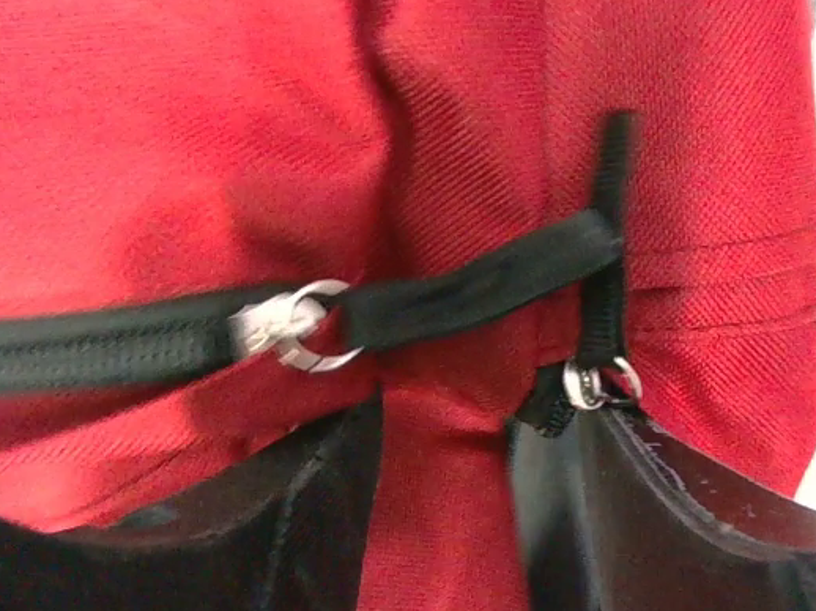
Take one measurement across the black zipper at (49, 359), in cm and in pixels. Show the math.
Actual span ≈ 1.3 cm
Endpoints: (44, 318), (53, 390)
Span in the image = √((53 − 44)² + (390 − 318)²) = 73 px
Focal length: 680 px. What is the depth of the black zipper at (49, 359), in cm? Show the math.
Distance = focal length × actual span / span in the image = 680 × 1.3 / 73 = 12.1 cm
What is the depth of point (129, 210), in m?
0.122
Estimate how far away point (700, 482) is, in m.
0.089
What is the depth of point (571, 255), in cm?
12.1
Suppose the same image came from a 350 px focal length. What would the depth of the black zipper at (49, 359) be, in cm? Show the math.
Distance = focal length × actual span / span in the image = 350 × 1.3 / 73 = 6.2 cm
